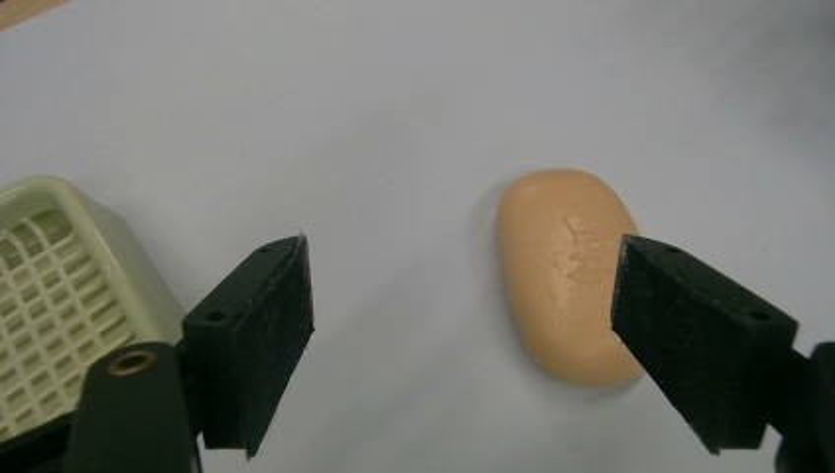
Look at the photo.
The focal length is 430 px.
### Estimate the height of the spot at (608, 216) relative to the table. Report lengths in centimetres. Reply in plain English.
Relative to the table, the height of the spot at (608, 216) is 2.2 centimeters.

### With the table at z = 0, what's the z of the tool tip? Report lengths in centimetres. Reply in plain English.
The tool tip's height over the table is 7.1 centimeters.

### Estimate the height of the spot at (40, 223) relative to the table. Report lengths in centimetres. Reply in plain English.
The spot at (40, 223) is 1.8 centimeters above the table.

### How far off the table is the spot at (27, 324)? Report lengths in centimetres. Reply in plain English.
The spot at (27, 324) is 1.5 centimeters above the table.

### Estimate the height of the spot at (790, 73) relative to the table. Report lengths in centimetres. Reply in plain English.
Measured up from the table, the spot at (790, 73) is at 0.0 centimeters.

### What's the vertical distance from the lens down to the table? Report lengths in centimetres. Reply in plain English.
The camera is 17.6 centimeters above the table.

